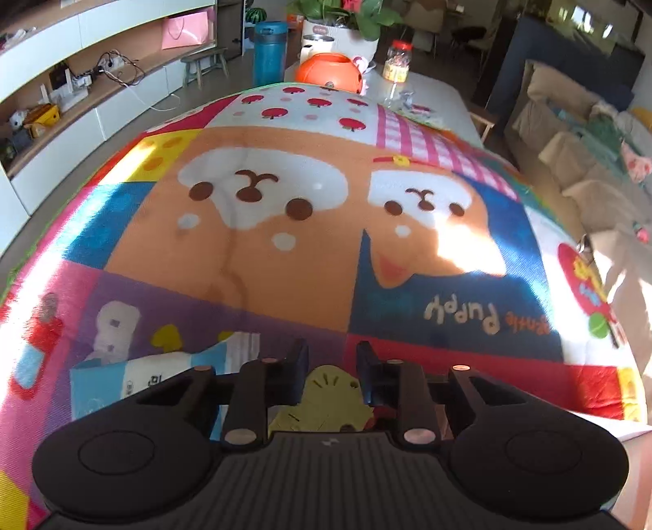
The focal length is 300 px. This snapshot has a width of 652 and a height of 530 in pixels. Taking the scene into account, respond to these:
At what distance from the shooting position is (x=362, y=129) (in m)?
0.312

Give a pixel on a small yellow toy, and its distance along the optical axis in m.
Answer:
(326, 402), 0.138 m

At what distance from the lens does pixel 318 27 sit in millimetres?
689

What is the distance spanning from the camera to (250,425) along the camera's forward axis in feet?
0.199

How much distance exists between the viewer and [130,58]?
4.050 feet

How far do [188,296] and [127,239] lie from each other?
0.282 ft

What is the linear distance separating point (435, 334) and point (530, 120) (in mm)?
1619

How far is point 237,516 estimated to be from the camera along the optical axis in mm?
35

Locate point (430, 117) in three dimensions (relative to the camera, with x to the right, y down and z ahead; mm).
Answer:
(268, -422, 702)

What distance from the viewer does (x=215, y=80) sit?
160.7 centimetres

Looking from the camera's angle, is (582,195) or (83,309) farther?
(582,195)

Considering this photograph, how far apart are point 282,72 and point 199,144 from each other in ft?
1.161

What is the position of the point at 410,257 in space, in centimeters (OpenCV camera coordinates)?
(6.3, -1.4, 23.1)

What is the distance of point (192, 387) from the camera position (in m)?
0.075

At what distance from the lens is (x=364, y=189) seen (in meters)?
0.260

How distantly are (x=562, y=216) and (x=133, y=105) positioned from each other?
2.110m

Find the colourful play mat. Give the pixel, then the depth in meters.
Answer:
(285, 253), 0.219 meters

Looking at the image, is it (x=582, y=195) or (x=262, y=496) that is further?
(x=582, y=195)

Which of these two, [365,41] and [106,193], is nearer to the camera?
[106,193]
